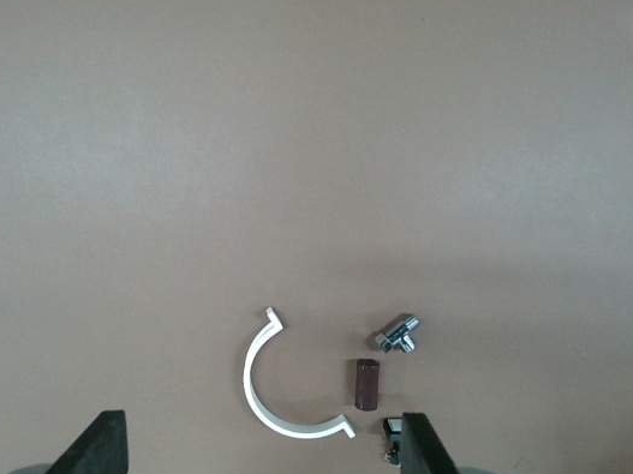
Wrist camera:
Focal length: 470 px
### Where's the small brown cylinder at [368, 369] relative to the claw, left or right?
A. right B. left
A. right

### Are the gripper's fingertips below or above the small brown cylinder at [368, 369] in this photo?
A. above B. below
B. below

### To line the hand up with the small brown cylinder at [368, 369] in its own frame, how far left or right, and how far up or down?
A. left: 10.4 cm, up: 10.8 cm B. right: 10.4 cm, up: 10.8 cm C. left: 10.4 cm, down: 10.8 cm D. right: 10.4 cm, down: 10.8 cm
D. right: 10.4 cm, down: 10.8 cm

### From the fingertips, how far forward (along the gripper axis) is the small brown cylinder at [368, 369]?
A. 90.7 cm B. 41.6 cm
B. 41.6 cm

